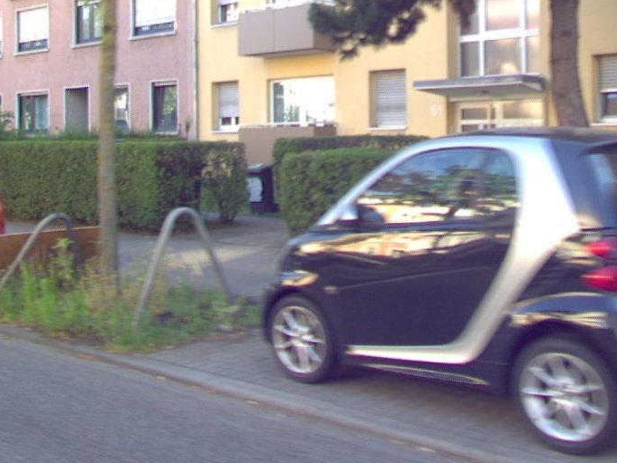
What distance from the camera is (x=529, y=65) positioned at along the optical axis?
1786 centimetres

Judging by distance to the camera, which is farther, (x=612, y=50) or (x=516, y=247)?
(x=612, y=50)

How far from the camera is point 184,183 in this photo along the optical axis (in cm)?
1395

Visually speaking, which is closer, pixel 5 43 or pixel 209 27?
pixel 209 27

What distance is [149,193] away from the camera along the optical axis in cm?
1367

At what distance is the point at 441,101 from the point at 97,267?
1123 cm

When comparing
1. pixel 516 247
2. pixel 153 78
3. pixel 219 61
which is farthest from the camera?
pixel 153 78

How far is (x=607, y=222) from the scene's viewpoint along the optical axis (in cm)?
438

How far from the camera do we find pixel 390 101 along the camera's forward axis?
2001 cm

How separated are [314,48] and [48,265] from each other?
12193 millimetres

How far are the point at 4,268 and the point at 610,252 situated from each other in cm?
630

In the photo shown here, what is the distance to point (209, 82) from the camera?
23.8m

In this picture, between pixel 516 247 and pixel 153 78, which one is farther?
pixel 153 78

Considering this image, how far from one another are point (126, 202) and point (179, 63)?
11330 millimetres

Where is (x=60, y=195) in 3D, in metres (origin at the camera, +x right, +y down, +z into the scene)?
(-4.16, -0.60, 15.29)

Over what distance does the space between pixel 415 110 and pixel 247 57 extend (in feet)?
15.4

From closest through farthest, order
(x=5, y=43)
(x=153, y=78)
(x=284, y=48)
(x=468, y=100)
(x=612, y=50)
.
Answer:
(x=612, y=50) < (x=468, y=100) < (x=284, y=48) < (x=153, y=78) < (x=5, y=43)

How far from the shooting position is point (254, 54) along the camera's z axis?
21.4 metres

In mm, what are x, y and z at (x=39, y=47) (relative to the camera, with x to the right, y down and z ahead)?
(-9076, -6046, 30231)

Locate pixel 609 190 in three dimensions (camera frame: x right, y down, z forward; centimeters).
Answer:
(147, -19, 438)

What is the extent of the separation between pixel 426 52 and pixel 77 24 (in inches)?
541

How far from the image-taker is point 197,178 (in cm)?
1423

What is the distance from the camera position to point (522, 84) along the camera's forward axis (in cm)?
1643
